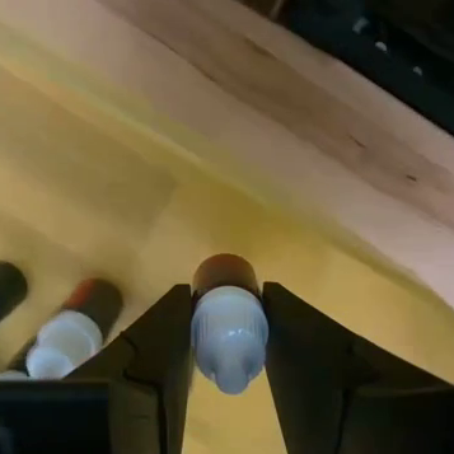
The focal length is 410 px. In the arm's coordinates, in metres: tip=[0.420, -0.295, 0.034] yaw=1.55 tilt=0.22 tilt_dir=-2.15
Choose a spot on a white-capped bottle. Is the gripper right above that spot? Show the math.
White-capped bottle: at (227, 324)
Where the gripper would land: (230, 304)
Offset right in the image ≈ 0.002 m
Offset up in the image ≈ 0.006 m (measured parallel to the ground, though from here the point appears below the landing spot)
Image right, in the arm's axes = (cos(yaw), sin(yaw)) = (cos(1.55), sin(1.55)) = (0.021, 1.000)
Image up, in the arm's axes = (-sin(yaw), cos(yaw)) = (-1.000, 0.021)
Move = offset right * image right + offset up * image up = 0.002 * (0.021, 1.000) + 0.006 * (-1.000, 0.021) = (-0.006, 0.002) m
Goal = tip + move = (0.420, -0.295) + (-0.006, 0.002) = (0.414, -0.293) m
Length of the move = sqrt((-0.006)^2 + 0.002^2) = 0.006 m
Lined up (within 0.02 m)? 0.006 < 0.02, so yes
